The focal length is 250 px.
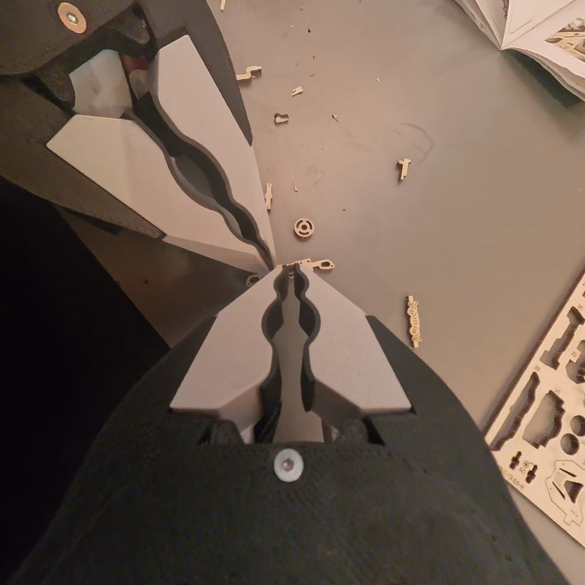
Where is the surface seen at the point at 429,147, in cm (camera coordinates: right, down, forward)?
(9.9, -10.6, 18.3)

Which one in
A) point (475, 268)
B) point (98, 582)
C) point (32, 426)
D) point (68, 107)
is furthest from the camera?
point (475, 268)

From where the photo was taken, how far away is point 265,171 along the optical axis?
0.557 feet

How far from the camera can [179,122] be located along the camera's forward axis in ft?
0.308

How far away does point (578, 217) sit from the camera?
18.3 cm

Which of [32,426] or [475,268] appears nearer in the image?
[32,426]

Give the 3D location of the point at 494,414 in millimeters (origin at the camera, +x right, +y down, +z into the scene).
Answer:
(125, 75, 155)

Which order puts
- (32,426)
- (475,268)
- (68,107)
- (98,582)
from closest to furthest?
(98,582) < (68,107) < (32,426) < (475,268)

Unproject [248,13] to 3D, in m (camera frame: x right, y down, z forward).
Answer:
(-0.034, -0.210, 0.188)

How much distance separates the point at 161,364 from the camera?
0.245 feet

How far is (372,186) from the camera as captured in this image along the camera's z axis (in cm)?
17.4

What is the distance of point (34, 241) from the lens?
0.488 feet

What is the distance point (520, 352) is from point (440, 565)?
17.8cm

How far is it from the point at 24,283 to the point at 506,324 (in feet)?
0.985

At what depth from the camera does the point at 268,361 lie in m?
0.076

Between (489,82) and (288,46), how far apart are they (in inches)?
6.22

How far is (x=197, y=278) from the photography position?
0.507ft

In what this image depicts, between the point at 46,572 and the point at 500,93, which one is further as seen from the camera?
the point at 500,93

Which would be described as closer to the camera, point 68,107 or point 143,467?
point 143,467

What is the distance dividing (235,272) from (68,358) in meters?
0.105

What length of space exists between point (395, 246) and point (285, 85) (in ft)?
0.463

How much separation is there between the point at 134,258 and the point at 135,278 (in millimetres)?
12

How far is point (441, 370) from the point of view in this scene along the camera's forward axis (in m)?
0.158
